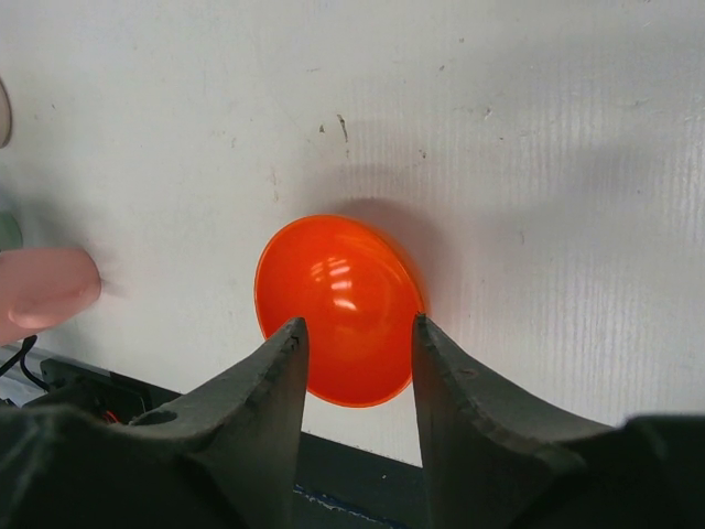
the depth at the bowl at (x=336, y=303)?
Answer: 29.6 centimetres
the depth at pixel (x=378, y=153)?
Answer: 28.7 centimetres
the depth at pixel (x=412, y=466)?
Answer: 32.8 centimetres
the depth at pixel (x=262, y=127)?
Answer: 32.6 centimetres
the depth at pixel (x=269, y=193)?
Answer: 33.7 centimetres
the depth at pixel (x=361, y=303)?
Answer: 29.1 centimetres
